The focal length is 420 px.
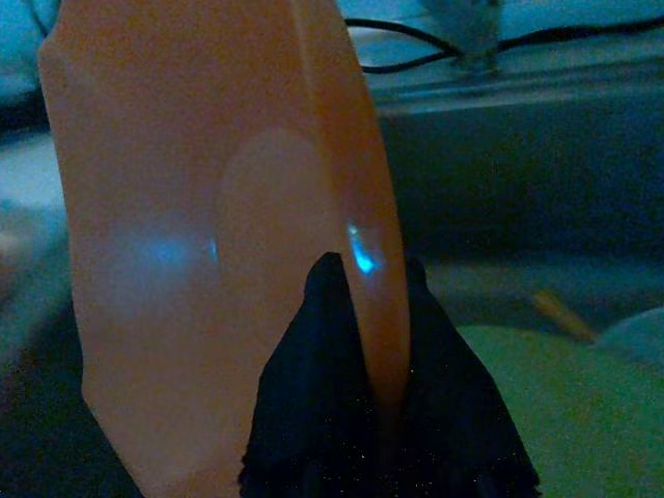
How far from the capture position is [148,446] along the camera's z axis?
0.17 m

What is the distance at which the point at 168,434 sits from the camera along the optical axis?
165mm

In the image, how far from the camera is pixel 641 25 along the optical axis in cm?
30.4

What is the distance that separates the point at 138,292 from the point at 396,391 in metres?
0.15

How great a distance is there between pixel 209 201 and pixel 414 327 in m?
0.11

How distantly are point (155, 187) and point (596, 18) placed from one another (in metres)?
0.34

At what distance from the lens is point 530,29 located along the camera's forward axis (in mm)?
327

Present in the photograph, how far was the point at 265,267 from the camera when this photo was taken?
0.14 meters

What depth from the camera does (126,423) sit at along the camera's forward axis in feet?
0.59

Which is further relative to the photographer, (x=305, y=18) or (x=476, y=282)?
(x=476, y=282)

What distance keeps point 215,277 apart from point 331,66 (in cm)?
11.6

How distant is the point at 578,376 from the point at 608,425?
35 millimetres

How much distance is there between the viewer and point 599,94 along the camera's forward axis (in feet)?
0.94

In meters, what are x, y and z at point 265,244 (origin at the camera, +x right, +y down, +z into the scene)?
(-0.022, 0.000, 0.138)

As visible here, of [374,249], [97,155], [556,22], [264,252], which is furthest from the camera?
[556,22]

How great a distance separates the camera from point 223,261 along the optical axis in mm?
159

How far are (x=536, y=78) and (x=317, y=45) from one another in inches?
11.67

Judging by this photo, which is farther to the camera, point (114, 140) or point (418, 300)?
point (114, 140)

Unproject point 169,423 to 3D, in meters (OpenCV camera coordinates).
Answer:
(-0.066, 0.073, 0.167)

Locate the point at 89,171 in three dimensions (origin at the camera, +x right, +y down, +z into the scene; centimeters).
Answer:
(-10.4, -3.1, 17.7)

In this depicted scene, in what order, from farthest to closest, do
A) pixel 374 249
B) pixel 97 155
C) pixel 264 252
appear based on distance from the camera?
pixel 97 155 → pixel 264 252 → pixel 374 249

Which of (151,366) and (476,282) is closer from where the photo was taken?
(151,366)

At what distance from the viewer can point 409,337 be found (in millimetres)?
64
